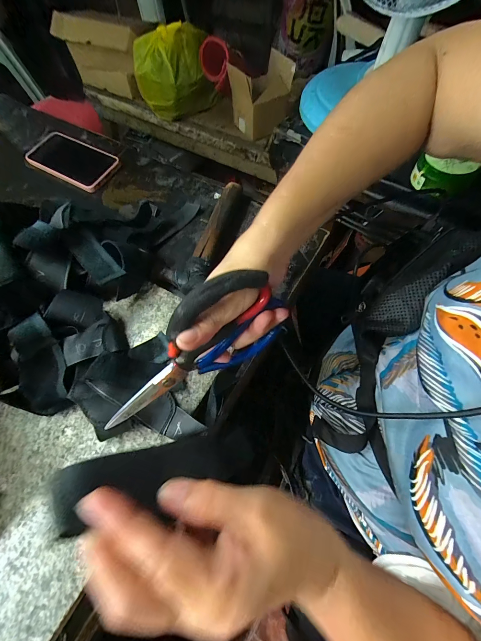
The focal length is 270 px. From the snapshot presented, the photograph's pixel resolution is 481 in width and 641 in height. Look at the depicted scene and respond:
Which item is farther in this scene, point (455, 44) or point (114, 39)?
point (114, 39)

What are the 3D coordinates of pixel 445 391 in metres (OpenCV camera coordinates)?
(0.171, 0.059, 0.223)

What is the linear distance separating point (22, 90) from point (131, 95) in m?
0.680

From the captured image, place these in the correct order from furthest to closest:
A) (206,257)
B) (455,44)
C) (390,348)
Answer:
(206,257)
(390,348)
(455,44)

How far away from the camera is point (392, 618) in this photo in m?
0.176

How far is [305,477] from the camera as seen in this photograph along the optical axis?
39.5cm

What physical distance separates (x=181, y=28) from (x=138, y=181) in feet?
2.496

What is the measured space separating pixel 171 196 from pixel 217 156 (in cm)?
68.8

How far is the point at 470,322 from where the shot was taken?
0.209 m

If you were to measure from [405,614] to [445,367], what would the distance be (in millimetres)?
181

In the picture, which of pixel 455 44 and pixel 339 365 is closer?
pixel 455 44

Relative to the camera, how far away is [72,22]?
0.857 metres

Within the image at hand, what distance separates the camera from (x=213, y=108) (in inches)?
36.17

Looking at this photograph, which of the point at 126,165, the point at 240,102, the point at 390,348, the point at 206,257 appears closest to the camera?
the point at 390,348

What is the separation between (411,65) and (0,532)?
528 millimetres

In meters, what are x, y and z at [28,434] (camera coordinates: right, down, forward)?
(-0.216, 0.116, 0.273)

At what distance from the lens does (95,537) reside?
125 millimetres

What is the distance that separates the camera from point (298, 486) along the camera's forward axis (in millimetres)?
390

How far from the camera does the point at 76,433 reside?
0.891 feet

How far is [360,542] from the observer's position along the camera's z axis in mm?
360

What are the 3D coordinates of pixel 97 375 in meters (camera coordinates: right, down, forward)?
(-0.142, 0.055, 0.267)

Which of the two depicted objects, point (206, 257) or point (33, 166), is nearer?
point (206, 257)

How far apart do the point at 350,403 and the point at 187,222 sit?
34.0 cm
